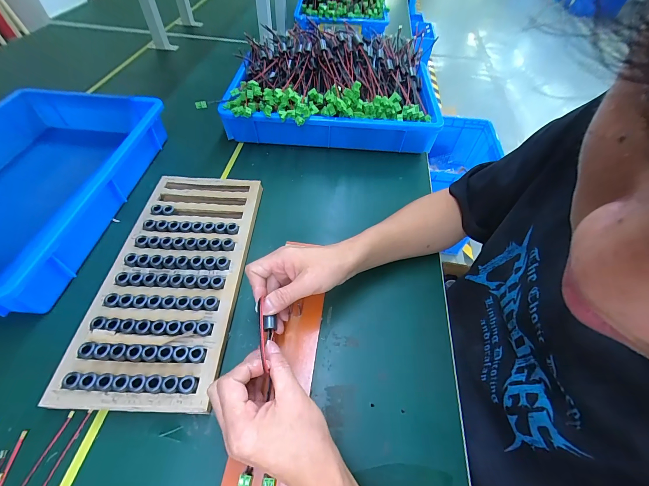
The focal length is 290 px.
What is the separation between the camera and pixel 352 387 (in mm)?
351

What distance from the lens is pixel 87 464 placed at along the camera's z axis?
0.981ft

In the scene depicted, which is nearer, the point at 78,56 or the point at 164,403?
the point at 164,403

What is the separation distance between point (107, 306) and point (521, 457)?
0.488m

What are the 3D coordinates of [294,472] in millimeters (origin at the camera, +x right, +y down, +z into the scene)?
(-25, 190, 244)

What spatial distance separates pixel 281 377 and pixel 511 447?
24.9 cm

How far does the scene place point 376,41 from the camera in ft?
2.163

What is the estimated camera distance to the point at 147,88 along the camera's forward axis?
840 millimetres

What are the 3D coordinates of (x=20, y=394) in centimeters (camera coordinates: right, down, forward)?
(-33.6, 16.8, 32.6)

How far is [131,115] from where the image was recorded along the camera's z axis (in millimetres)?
581

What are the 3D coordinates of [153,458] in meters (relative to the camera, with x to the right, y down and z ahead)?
(-0.176, 0.223, 0.304)

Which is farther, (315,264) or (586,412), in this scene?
(315,264)

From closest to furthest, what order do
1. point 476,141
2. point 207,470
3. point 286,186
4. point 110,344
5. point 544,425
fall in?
1. point 544,425
2. point 207,470
3. point 110,344
4. point 286,186
5. point 476,141

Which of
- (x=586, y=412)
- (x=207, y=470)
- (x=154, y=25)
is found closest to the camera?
(x=586, y=412)

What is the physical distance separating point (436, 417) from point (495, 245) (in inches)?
8.41

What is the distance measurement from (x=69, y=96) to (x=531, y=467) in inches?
34.33

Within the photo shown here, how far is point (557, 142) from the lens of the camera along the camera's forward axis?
28.3cm

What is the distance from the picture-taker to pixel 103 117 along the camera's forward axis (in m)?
0.585

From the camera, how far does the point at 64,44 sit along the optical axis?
3.072ft

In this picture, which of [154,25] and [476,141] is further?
[476,141]

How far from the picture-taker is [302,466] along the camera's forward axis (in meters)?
0.243

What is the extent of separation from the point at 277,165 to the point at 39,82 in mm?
1146

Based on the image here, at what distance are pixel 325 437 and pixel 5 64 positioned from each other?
151.2 cm
